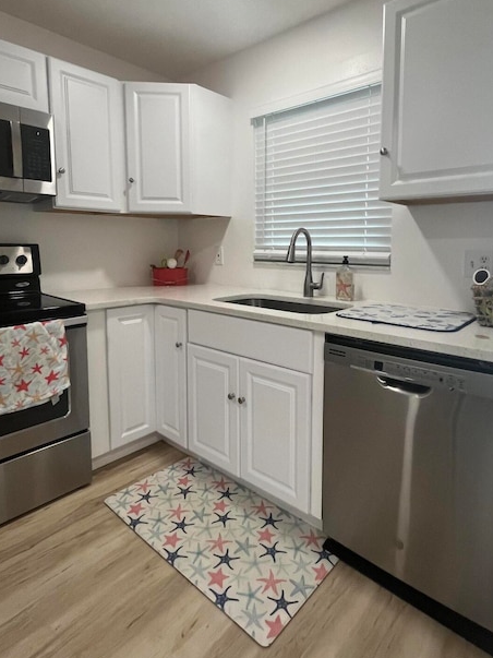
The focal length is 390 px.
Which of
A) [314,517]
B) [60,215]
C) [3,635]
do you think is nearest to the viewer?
[3,635]

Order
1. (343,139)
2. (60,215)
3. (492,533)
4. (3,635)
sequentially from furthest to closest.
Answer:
1. (60,215)
2. (343,139)
3. (3,635)
4. (492,533)

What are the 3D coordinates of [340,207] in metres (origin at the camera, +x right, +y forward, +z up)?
(0.51, 2.01, 0.66)

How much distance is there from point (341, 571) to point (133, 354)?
1.38m

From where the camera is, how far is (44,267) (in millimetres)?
2303

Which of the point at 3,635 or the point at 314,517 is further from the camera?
the point at 314,517

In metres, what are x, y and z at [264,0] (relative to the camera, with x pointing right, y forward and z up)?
(0.09, 1.74, 1.64)

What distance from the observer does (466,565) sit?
121cm

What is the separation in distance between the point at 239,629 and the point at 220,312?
112 cm

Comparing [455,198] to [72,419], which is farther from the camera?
[72,419]

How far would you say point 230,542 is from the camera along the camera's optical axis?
1.68 metres

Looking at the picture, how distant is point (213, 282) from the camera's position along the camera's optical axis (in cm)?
277

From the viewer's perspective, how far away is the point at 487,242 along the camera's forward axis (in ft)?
4.91

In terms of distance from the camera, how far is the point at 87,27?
80.2 inches

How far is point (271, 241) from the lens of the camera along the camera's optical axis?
2378 mm

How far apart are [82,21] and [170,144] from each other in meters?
0.77

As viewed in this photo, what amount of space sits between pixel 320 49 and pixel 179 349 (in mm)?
1769

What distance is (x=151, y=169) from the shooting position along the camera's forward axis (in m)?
2.26

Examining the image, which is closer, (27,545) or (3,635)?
(3,635)

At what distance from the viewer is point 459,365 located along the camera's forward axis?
1.12 m

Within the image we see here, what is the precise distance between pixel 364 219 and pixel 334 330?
0.82 m

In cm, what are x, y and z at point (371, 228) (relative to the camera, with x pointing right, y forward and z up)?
(64, 189, 52)

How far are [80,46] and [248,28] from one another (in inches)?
41.3
